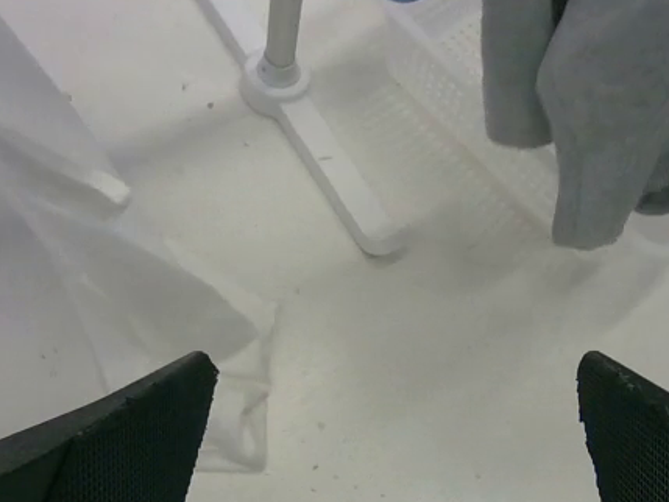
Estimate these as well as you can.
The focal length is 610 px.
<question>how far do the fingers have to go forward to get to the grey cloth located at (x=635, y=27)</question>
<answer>19.4 cm</answer>
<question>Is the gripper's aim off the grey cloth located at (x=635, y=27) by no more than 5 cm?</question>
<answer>No</answer>
